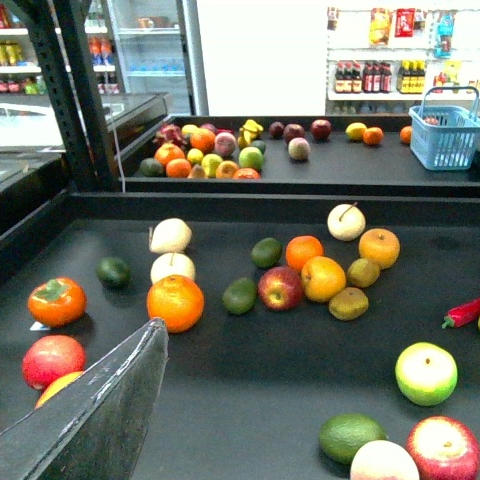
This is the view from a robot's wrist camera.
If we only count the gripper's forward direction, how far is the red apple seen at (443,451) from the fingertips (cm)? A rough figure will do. Around 19 centimetres to go.
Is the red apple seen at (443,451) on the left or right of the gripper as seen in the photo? Right, I think.
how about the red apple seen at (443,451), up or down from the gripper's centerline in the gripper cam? Shift down.
